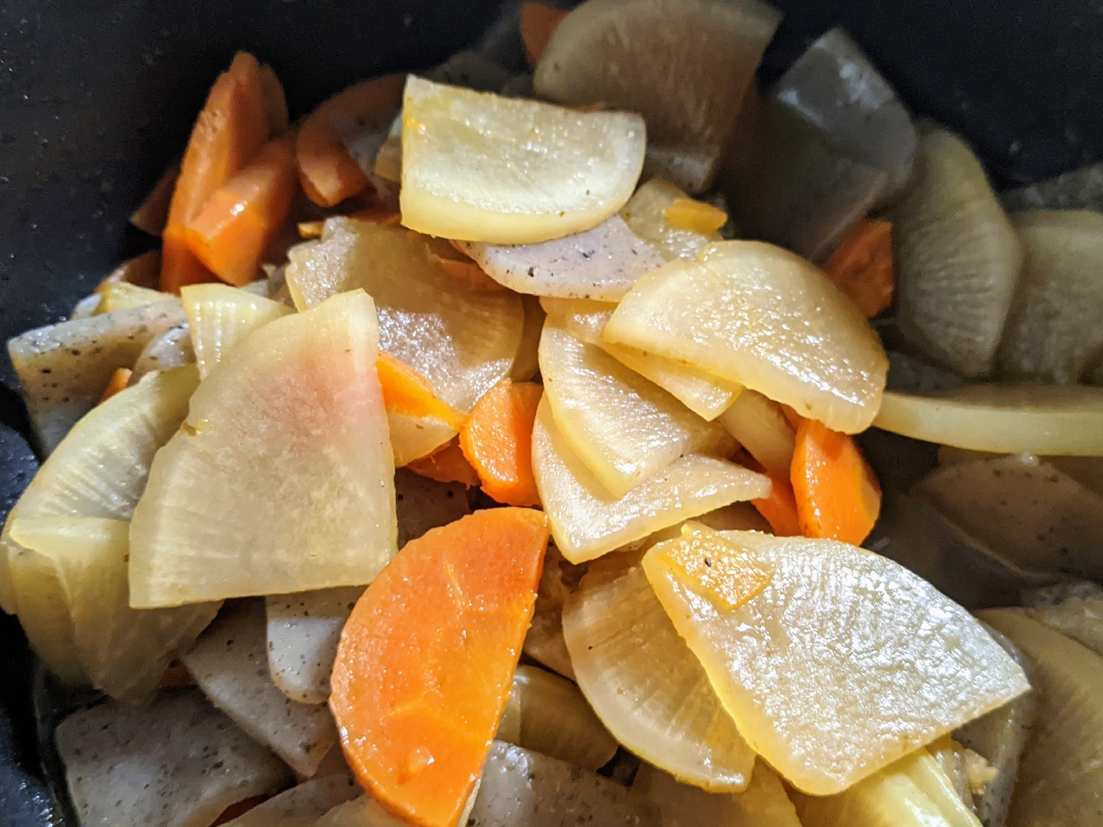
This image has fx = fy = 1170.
- How far does the camera sit from the white daikon wedge @ 825,650? No need to be exact.
- 15 cm
- Tell me if point 784,299 is beyond 40 cm from the camera. Write 1 for yes and 0 for no.
- 0
- What's the z-distance of the carrot slice @ 436,662 from the camera? No need to be exact.
- 15 cm
- Please determine how far apart the white daikon wedge @ 825,650 and the carrot slice @ 436,662 are. No need to be exact.
- 5 cm
- What's the z-distance of point 681,688 from the camera? No need to be exact.
- 15 cm
- How far away does point 832,461 sit from the point where this was shot? No need to be exact.
- 17 cm
- For this image, determine the depth of point 630,213. No need to be exact.
- 19 cm
